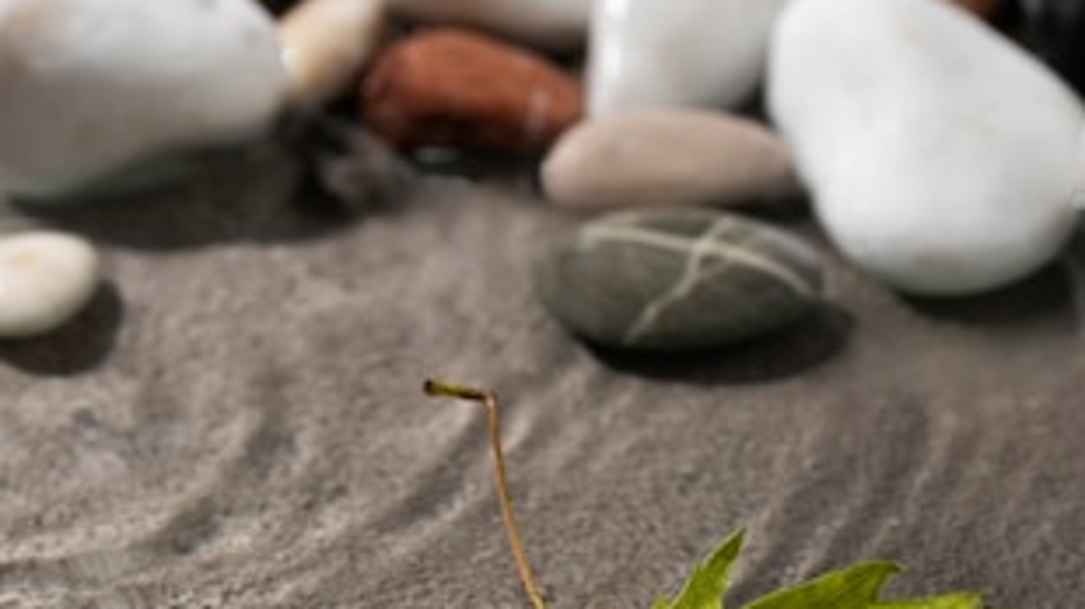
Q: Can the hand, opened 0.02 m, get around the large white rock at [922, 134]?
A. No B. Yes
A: A
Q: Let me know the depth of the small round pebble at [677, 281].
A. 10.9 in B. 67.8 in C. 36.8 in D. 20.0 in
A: D
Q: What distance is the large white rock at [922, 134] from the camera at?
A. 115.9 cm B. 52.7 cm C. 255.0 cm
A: B
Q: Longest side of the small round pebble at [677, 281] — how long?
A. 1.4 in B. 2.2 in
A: A
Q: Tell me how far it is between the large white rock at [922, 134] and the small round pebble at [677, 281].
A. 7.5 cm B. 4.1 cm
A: B
